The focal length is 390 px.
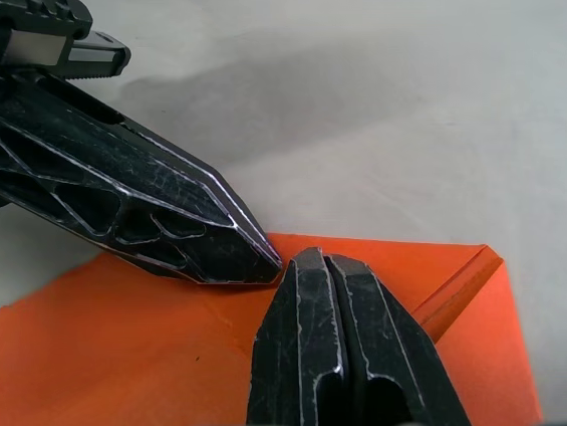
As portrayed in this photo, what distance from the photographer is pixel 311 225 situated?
0.118 metres

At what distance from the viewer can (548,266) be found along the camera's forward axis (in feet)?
0.340

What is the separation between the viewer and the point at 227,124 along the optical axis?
14.3 cm

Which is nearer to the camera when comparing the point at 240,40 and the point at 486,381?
the point at 486,381

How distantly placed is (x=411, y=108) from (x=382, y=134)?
0.055 ft

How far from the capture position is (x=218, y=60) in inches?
6.25

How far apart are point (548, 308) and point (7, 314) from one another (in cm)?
14.1

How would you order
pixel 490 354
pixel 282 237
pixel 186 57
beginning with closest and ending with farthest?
pixel 490 354
pixel 282 237
pixel 186 57

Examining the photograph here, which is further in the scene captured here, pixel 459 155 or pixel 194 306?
pixel 459 155

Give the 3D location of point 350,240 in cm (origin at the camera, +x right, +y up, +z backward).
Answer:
(1.9, -0.8, -11.2)

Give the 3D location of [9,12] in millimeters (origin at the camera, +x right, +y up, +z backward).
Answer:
(-56, 41, -80)

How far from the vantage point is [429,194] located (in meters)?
0.121

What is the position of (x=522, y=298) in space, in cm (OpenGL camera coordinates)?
(6.2, -2.2, -9.8)

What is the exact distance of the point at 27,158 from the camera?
84 millimetres

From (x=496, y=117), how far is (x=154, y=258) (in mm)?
122

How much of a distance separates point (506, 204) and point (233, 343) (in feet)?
0.296

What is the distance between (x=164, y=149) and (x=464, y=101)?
10.8 cm

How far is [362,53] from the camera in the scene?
0.156 m

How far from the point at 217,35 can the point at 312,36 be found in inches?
1.60

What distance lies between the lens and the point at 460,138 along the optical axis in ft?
0.436

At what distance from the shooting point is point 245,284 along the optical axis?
10.1 cm

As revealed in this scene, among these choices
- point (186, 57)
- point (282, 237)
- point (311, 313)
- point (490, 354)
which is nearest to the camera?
point (311, 313)
